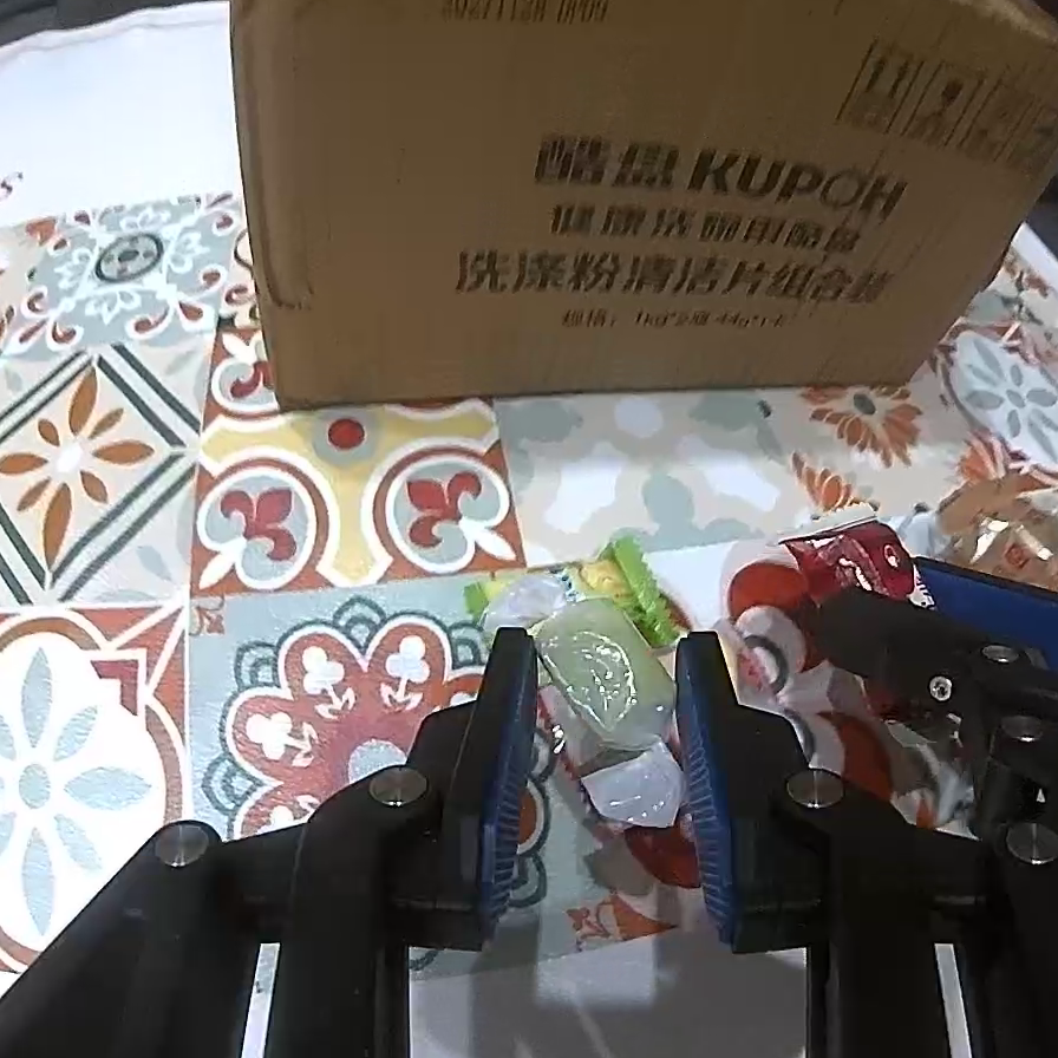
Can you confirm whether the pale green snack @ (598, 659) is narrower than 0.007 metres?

Nope.

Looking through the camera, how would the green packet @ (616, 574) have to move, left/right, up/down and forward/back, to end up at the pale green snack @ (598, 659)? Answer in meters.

0.00 left, 0.01 down, 0.05 back

